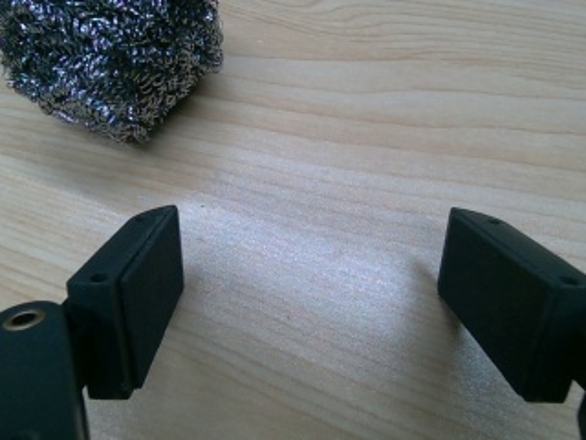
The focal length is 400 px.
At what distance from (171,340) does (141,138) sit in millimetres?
56

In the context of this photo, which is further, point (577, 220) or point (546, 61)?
point (546, 61)

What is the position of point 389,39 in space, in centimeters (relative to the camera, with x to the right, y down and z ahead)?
(3.7, -6.9, 15.2)

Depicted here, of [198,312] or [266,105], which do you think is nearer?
[198,312]

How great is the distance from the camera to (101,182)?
4.62 inches

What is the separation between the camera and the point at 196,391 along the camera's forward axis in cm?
9.1

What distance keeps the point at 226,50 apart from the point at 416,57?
7.1 centimetres

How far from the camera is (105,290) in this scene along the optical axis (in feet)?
0.196

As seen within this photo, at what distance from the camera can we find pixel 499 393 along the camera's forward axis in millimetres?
94

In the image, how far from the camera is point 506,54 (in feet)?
0.495

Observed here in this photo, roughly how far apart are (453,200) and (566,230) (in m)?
0.033

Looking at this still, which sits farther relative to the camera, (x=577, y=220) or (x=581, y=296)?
(x=577, y=220)

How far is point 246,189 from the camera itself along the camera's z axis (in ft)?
0.387

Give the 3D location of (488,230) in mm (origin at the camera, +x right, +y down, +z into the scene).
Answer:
(38, 2, 79)

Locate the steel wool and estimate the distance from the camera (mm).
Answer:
(107, 55), 95 mm

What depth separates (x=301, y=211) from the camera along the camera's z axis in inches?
4.53

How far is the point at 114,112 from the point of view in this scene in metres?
0.102

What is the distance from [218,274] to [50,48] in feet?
0.228
